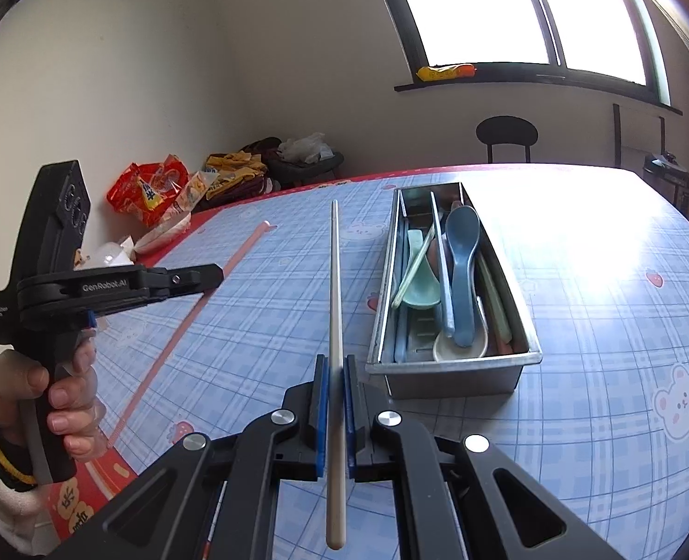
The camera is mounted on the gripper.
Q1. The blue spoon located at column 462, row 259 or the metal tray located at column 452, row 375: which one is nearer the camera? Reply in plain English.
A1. The metal tray is closer.

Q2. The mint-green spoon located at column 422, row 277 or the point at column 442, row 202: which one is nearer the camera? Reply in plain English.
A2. The mint-green spoon located at column 422, row 277 is closer.

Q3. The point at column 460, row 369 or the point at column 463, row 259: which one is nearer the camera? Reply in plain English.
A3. The point at column 460, row 369 is closer.

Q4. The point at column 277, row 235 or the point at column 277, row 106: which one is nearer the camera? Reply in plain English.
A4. The point at column 277, row 235 is closer.

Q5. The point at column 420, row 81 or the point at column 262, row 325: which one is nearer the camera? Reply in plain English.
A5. The point at column 262, row 325 is closer.

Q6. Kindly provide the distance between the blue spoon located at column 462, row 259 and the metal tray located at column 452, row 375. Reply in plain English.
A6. Estimated: 11.3 centimetres.

